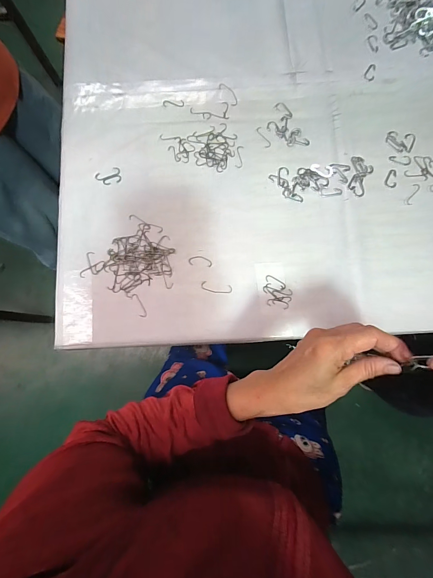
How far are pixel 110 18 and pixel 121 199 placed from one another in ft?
1.219

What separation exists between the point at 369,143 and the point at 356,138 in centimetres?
2.3

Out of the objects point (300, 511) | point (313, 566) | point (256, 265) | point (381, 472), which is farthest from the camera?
point (381, 472)

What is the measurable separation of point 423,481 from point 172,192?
144.1cm

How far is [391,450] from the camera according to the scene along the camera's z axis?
1.177m

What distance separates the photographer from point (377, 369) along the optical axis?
10.08 inches

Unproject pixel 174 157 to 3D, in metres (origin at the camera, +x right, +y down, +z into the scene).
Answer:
(-0.074, -0.229, 0.502)

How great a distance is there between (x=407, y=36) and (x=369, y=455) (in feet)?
4.453

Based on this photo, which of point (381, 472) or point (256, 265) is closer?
point (256, 265)

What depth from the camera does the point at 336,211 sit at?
0.476m

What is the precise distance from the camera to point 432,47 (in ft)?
1.672

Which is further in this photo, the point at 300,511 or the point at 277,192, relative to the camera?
the point at 277,192

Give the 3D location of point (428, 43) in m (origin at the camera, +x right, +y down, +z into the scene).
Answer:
(0.377, -0.435, 0.510)

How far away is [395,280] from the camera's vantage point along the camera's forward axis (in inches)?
18.04

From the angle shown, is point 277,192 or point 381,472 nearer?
point 277,192

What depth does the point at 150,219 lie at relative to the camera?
486mm

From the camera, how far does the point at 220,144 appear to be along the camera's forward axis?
50.2 cm

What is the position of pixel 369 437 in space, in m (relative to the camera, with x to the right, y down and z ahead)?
(0.636, 0.616, 1.196)

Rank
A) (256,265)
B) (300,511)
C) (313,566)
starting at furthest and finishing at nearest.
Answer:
(256,265) → (300,511) → (313,566)

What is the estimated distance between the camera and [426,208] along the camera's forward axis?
0.471 m

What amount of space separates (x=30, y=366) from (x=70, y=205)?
104.0cm

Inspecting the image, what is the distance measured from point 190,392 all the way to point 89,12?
0.716 m

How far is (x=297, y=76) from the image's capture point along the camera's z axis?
515mm
